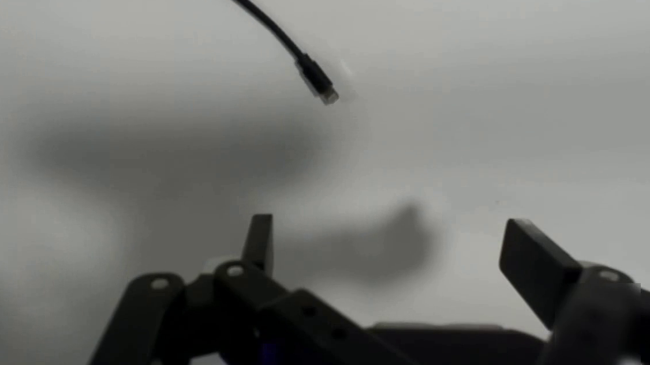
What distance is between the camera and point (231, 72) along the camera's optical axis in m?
0.211

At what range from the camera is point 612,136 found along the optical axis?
0.209 metres

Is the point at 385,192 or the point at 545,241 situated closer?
the point at 545,241

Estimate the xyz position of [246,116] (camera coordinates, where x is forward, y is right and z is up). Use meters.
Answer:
(0.218, -0.041, 0.034)

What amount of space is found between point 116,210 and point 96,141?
41 mm

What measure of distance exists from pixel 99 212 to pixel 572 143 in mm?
258

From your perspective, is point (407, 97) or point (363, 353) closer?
point (363, 353)

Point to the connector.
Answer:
(316,78)

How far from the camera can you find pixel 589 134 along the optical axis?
8.24 inches

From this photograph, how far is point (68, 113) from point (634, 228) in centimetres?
30.5

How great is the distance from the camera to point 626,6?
0.190 metres

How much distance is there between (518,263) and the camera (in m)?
0.151

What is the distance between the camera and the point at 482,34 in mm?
197

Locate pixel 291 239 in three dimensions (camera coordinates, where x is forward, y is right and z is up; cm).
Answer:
(24.2, -1.9, -3.3)

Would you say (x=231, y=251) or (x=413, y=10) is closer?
(x=413, y=10)

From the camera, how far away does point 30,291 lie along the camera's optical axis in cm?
26.7

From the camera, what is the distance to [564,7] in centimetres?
19.1

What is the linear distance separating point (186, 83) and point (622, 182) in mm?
225
